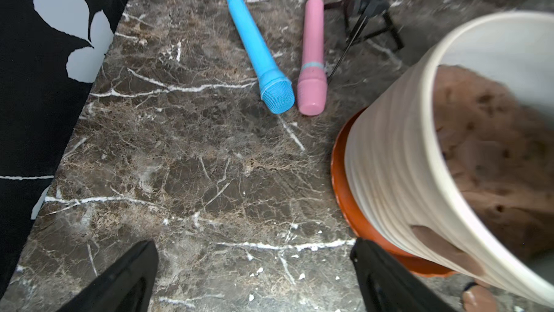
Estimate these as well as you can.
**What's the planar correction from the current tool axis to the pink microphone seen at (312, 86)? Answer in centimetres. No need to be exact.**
right: 8; up: 1

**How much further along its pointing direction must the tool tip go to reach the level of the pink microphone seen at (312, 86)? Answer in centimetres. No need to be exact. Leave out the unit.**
23

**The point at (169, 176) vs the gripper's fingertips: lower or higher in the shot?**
Higher.

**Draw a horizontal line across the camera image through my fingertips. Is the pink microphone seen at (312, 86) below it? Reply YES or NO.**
NO.

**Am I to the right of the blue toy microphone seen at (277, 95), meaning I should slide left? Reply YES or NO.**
NO.

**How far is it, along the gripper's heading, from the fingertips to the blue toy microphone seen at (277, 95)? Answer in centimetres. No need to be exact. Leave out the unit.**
23

